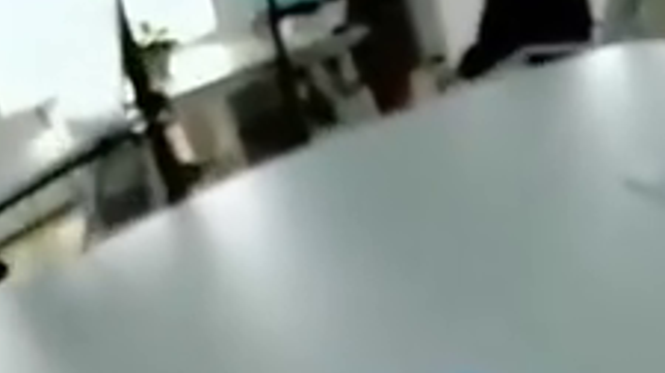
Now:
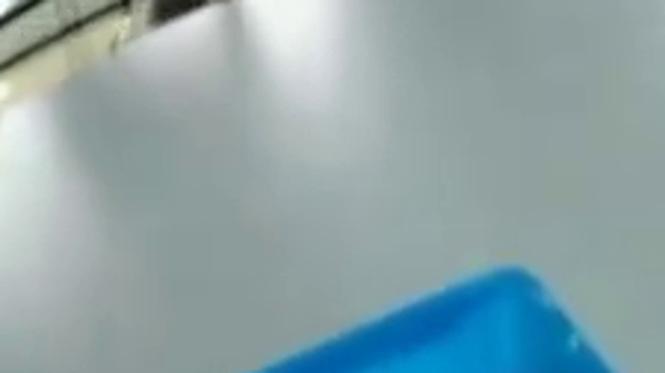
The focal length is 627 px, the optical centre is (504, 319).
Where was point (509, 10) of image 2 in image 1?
[440, 184]
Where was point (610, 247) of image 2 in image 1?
[557, 364]
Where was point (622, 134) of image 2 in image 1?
[553, 275]
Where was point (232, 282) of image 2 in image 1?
out of view
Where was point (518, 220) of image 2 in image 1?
[477, 357]
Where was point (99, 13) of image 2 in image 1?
[43, 218]
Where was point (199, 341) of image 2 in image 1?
out of view
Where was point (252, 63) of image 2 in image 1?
[220, 255]
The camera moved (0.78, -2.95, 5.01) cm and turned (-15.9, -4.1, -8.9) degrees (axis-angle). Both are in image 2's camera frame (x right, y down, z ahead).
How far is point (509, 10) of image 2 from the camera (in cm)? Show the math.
In image 1: (440, 184)
Lens distortion: too large to triangulate
Depth: about 47.2 cm
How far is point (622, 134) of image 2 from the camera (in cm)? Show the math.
In image 1: (553, 275)
Lens distortion: too large to triangulate
Depth: about 33.9 cm
